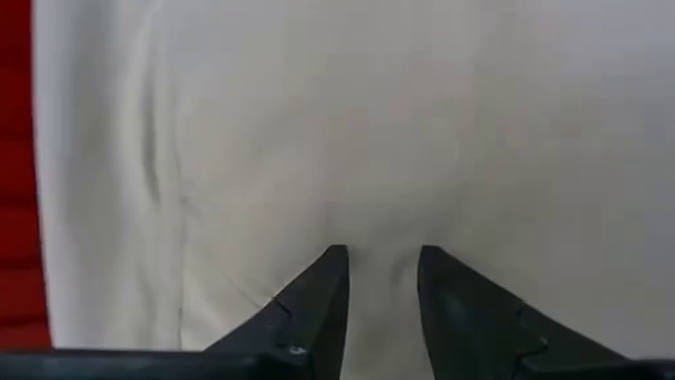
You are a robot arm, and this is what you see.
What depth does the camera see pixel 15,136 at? Approx. 199 millimeters
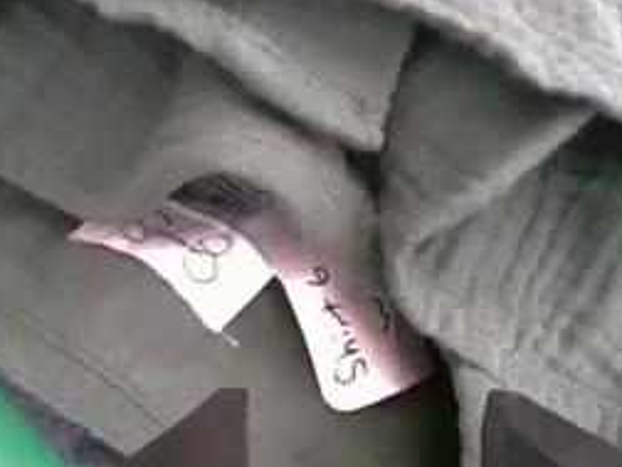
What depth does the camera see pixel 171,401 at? Approx. 156 millimeters
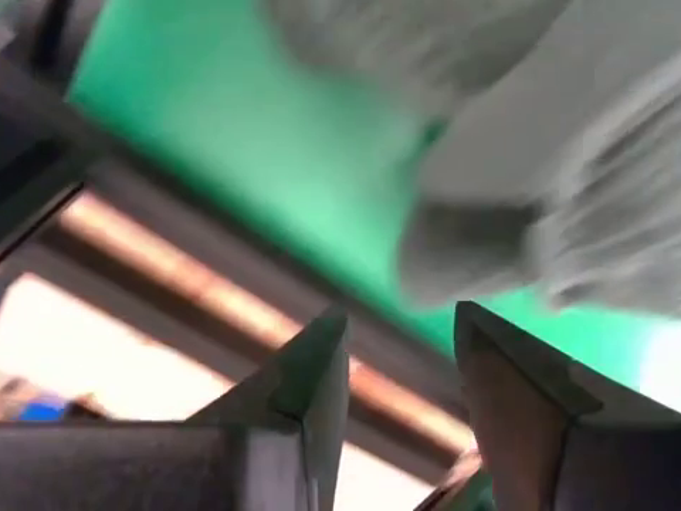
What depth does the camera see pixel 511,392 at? Approx. 75 millimeters
